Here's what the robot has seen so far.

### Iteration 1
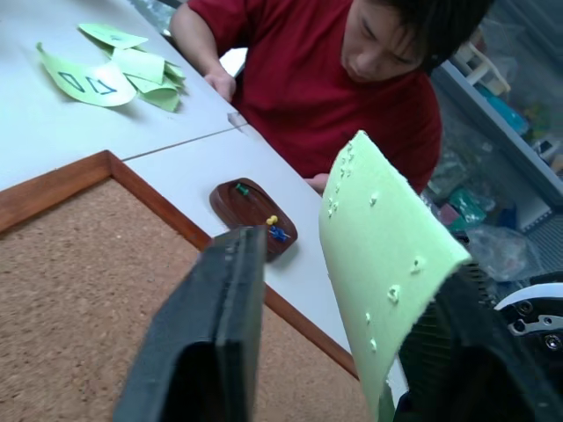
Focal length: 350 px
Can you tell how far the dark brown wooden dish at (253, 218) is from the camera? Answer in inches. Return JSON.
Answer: {"result_in": 13.2}

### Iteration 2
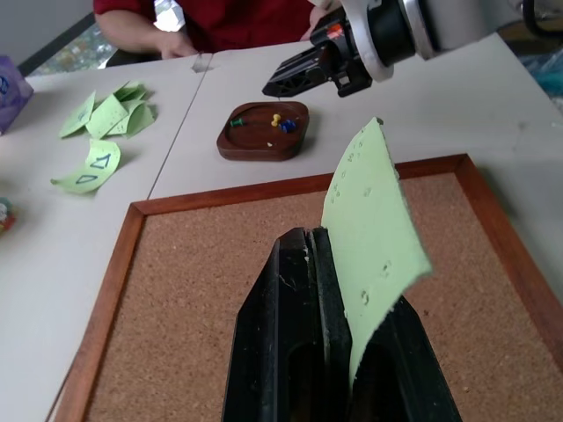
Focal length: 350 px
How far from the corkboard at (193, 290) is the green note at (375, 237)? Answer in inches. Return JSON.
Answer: {"result_in": 8.4}
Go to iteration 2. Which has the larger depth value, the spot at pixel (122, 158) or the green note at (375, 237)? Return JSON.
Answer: {"result": "spot at pixel (122, 158)"}
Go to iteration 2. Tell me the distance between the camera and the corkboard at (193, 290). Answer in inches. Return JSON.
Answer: {"result_in": 9.8}
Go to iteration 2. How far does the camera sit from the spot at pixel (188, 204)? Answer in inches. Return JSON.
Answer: {"result_in": 12.2}
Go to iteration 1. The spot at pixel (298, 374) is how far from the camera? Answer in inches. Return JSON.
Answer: {"result_in": 8.7}
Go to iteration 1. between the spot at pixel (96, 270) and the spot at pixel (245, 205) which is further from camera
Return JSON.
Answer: {"result": "spot at pixel (245, 205)"}
